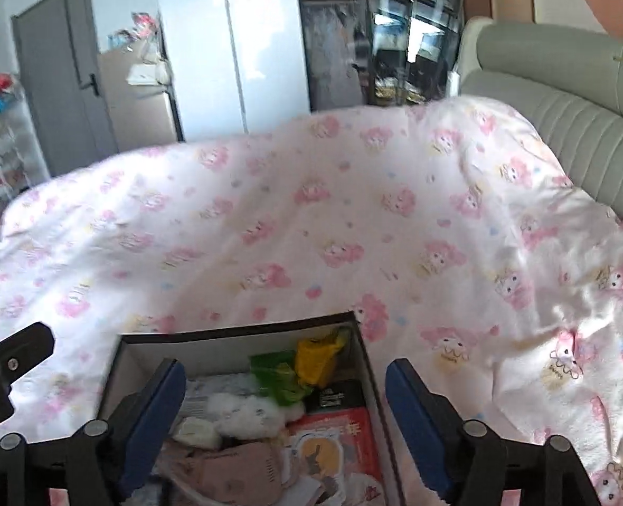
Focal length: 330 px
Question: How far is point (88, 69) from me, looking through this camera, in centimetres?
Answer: 178.9 centimetres.

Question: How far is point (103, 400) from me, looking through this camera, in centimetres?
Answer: 27.9 centimetres.

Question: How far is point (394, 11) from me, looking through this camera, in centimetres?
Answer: 149.4 centimetres.

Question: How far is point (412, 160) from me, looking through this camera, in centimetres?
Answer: 76.9 centimetres.

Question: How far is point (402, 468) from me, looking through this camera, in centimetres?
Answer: 29.2 centimetres.

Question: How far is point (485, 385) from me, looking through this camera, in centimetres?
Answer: 36.0 centimetres.

